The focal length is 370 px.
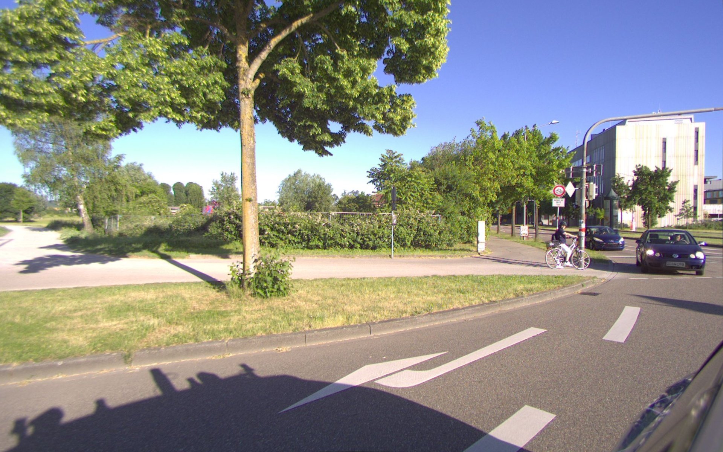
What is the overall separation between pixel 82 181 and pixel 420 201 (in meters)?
25.5

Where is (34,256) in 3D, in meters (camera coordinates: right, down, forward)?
(-10.81, 1.11, 12.54)

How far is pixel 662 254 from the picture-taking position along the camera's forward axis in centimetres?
1220

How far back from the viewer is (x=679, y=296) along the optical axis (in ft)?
26.8

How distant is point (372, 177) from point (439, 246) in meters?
6.22

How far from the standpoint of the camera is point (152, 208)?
141 ft

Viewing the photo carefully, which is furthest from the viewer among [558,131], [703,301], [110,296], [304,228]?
[558,131]

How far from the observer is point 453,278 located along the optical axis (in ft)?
32.8

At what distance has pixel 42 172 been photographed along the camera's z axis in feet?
85.3

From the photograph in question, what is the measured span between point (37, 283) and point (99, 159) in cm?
2574

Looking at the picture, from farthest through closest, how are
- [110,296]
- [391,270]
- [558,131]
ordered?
[558,131]
[391,270]
[110,296]

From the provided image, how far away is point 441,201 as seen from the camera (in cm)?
2228

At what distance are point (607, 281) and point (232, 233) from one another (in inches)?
659

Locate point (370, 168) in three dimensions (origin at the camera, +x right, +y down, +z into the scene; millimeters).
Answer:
(890, -3286, 24047)

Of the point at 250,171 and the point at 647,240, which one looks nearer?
the point at 250,171

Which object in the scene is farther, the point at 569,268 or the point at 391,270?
the point at 569,268

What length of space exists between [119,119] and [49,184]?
27886 millimetres

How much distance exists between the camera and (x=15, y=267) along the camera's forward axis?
9.90 meters

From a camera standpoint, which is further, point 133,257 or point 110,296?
point 133,257

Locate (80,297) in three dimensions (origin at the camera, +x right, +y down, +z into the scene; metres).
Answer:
(-5.20, 1.36, 7.04)

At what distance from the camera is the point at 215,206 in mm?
77900

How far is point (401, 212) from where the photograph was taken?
2010 centimetres

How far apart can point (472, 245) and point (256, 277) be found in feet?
53.2
